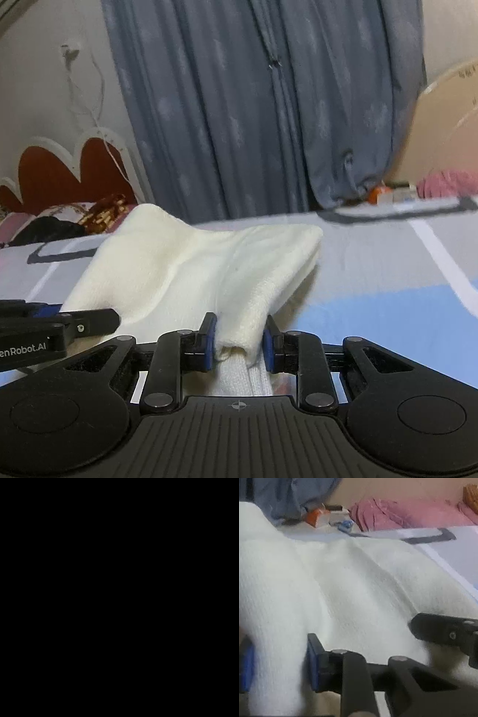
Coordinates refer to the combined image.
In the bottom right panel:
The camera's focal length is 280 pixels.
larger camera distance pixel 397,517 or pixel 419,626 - Pixel 397,517.
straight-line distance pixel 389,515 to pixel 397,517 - 47 millimetres.
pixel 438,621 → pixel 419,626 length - 16 millimetres.
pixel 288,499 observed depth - 1075 millimetres.
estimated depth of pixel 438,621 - 194 millimetres.
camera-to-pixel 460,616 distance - 205 millimetres.
